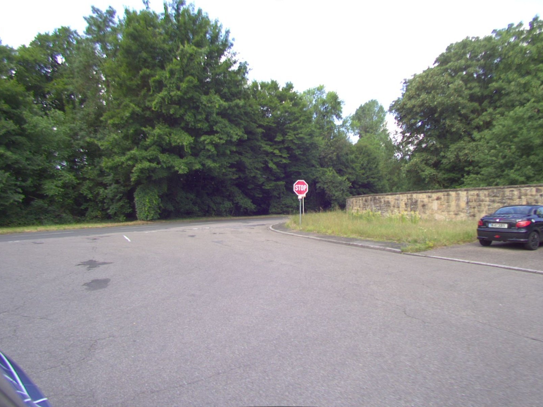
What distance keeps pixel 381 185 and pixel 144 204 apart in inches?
2261

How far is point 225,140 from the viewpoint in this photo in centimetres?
2894

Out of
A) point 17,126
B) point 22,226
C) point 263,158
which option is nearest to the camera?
point 22,226

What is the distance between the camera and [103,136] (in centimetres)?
2983

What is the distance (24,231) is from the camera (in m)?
21.8

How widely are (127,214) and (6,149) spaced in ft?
35.4

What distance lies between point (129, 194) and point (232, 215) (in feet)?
38.2

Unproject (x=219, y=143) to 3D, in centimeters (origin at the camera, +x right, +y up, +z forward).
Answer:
(-440, 494, 2862)

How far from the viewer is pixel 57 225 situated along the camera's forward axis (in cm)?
2826

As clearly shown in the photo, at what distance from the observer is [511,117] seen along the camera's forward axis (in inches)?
1014

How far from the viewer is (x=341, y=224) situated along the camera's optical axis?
17.0m

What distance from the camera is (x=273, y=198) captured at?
44.9 metres

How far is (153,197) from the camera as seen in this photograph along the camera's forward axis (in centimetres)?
2896

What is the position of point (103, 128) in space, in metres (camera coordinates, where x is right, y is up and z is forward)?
(-15.58, 6.78, 31.93)

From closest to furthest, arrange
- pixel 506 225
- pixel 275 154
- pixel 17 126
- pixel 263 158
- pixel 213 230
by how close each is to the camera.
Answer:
1. pixel 506 225
2. pixel 213 230
3. pixel 17 126
4. pixel 263 158
5. pixel 275 154

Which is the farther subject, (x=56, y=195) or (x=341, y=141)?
(x=341, y=141)

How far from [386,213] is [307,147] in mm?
18560

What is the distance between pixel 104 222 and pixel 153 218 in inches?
231

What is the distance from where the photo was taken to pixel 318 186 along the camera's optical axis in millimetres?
55718

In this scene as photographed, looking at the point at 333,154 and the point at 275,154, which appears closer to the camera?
the point at 275,154

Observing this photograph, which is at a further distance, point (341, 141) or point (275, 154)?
point (341, 141)

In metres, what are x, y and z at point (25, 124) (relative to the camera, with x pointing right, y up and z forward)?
(-19.73, 6.19, 27.84)

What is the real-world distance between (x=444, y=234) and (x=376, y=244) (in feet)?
8.79
